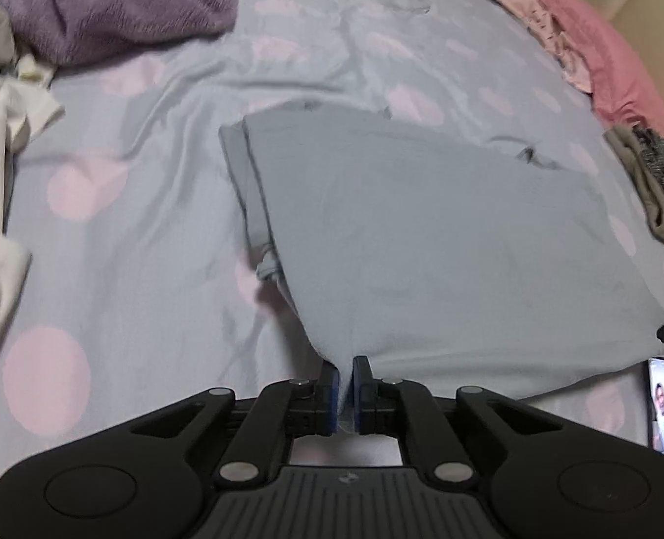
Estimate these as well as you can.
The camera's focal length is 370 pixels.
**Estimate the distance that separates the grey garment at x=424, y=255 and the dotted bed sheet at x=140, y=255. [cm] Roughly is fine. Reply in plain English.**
Between the grey garment at x=424, y=255 and the dotted bed sheet at x=140, y=255, the distance is 20 centimetres.

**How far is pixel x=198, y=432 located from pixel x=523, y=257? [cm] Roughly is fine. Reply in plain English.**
distance from pixel x=198, y=432 to pixel x=523, y=257 is roughly 30 centimetres

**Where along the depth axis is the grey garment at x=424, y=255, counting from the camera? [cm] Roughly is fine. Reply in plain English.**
From where the picture was taken, the grey garment at x=424, y=255 is about 26 centimetres away.

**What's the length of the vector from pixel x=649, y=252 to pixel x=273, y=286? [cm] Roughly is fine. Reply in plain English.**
The distance separating pixel x=649, y=252 and pixel x=273, y=286 is roughly 59 centimetres.

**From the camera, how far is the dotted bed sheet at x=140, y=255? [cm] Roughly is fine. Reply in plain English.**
In camera coordinates, the dotted bed sheet at x=140, y=255 has a depth of 23 centimetres.

